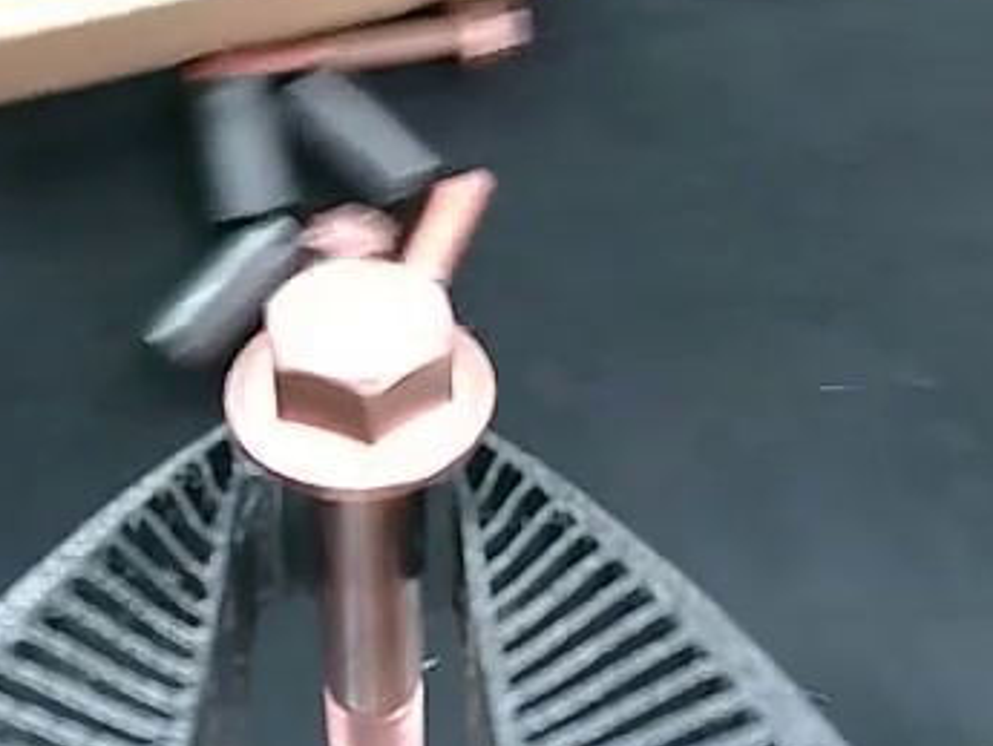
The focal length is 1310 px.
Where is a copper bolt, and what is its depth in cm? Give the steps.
Position in the image: (476, 33)
Edges: (182, 74), (527, 25)
Apparent size = sqrt((527 - 182)^2 + (74 - 25)^2) = 348 px
Actual size ≈ 8.6 cm
Depth = focal length * actual size / apparent size = 1310 * 8.6 / 348 = 32.4 cm
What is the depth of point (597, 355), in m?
0.320
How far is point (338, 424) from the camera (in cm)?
11.1
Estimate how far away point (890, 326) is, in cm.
34.4
